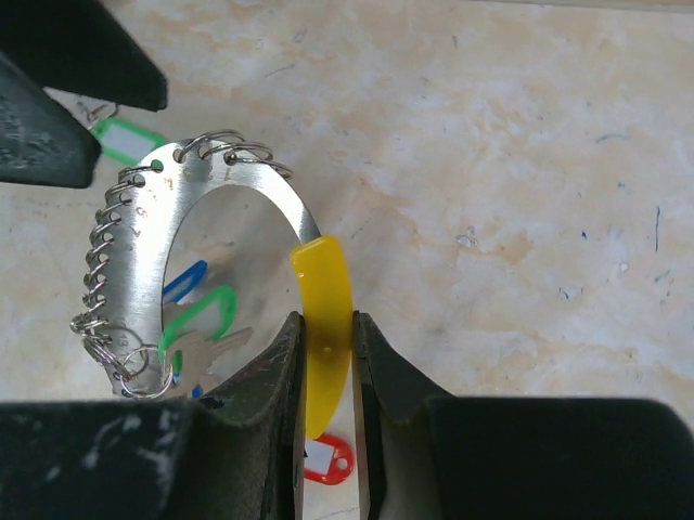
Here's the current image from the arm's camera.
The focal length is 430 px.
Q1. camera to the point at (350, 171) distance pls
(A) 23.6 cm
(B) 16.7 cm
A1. A

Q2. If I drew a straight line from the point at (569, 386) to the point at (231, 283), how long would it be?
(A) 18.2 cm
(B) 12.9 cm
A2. A

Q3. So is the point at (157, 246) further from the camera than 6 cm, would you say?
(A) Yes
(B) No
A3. A

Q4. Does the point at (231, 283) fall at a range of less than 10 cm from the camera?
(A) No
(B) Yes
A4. A

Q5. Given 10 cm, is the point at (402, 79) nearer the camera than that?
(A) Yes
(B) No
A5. B

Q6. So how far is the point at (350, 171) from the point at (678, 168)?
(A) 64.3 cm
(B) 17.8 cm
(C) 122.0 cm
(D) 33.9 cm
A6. B

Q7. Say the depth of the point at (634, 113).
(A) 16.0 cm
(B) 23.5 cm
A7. B

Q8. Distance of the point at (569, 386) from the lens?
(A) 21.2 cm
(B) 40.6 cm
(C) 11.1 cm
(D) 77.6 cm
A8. A

